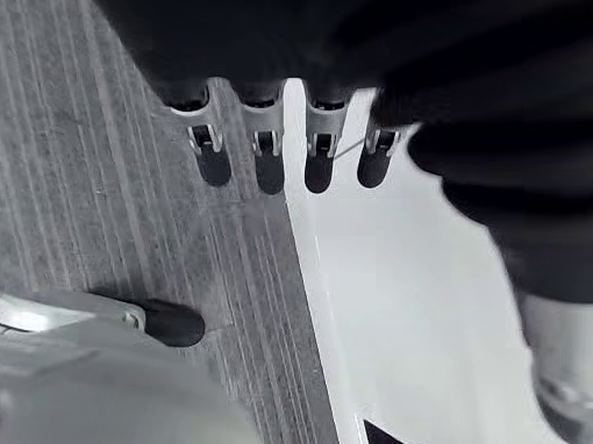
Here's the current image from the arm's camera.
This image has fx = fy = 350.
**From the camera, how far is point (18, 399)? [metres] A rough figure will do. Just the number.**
0.13

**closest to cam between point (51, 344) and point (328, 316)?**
point (51, 344)

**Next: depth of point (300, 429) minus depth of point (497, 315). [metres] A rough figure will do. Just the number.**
0.41

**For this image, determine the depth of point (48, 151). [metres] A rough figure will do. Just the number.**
0.59

